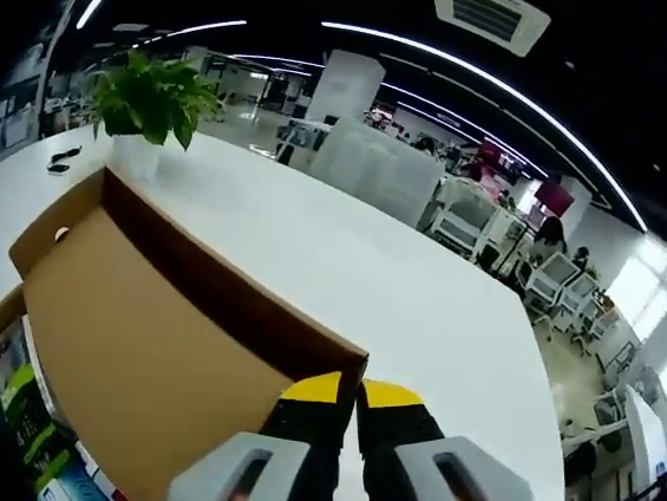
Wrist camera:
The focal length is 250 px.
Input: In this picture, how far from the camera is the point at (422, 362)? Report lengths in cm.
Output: 33 centimeters or so.
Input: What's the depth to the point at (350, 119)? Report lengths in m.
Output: Roughly 0.85 meters.
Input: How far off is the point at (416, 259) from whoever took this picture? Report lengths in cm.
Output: It's roughly 61 centimeters from the lens.
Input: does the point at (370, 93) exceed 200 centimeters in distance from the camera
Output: yes
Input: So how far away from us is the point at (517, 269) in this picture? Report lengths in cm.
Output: The depth is 223 centimeters.
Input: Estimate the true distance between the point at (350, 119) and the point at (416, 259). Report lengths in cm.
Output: ~59 centimeters
